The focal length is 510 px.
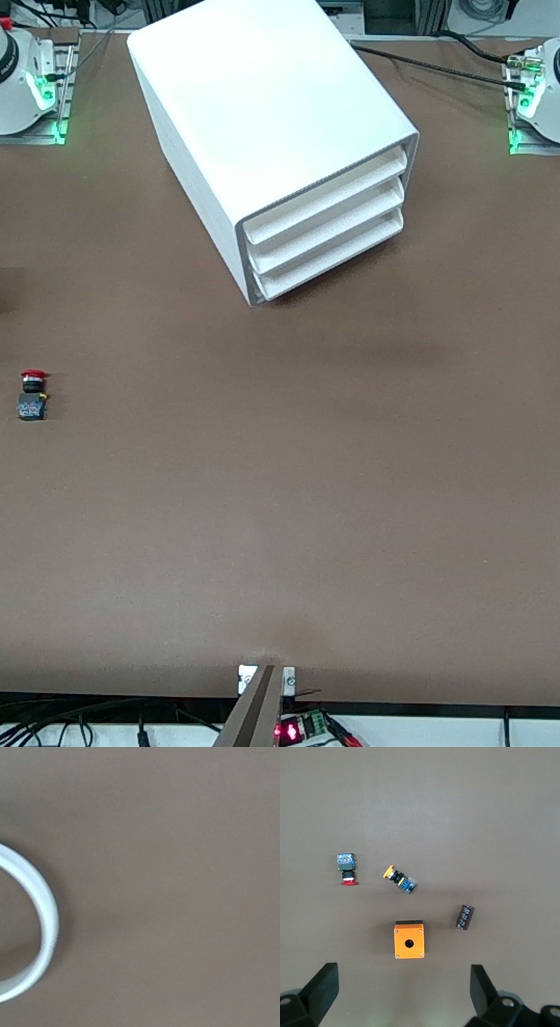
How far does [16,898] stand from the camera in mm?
464

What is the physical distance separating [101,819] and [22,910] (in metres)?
0.111

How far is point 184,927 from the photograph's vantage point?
0.476 m

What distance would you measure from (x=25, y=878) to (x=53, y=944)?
0.234 ft

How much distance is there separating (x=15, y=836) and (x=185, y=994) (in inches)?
8.73

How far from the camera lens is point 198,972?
495 millimetres

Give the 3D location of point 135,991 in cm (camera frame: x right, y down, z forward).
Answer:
(-0.4, 10.3, 50.3)

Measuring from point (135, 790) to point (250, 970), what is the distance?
0.683 feet

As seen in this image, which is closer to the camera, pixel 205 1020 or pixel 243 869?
pixel 243 869

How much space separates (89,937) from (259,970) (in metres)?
0.168

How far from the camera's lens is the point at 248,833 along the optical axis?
0.442m

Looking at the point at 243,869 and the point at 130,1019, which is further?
the point at 130,1019

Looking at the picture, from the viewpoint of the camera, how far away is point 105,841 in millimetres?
444

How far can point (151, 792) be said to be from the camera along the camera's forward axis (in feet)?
1.405

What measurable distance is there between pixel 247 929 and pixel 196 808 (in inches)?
5.03

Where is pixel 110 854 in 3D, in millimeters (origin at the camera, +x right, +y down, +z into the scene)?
(-25, -28, 449)

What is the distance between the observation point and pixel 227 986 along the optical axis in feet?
1.646

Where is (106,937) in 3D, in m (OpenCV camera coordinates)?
(-0.031, 0.047, 0.480)

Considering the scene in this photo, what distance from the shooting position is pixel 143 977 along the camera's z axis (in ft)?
1.630

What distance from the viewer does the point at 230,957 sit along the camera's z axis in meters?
0.489
